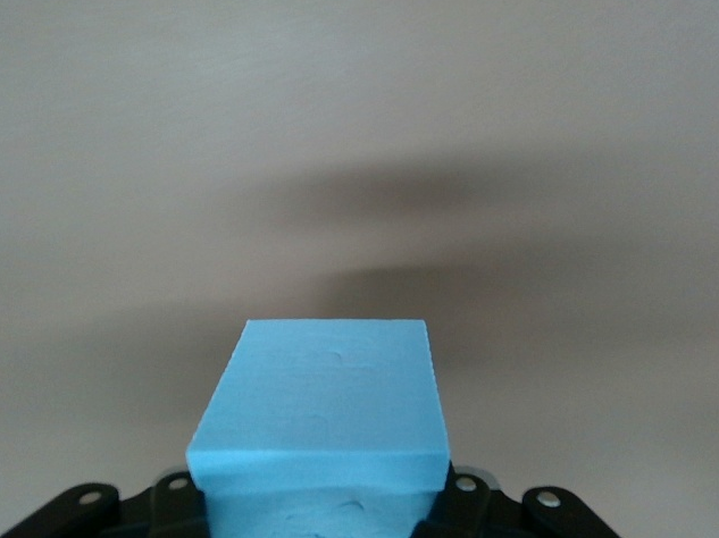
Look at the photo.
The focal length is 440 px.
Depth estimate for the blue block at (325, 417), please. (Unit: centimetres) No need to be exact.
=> 11 cm
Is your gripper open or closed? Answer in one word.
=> Open
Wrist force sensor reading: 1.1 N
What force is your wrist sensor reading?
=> The wrist force sensor reads 1.1 N.
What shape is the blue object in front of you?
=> It is a rectangular block with flat faces and straight edges.
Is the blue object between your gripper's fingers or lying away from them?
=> Between the fingers
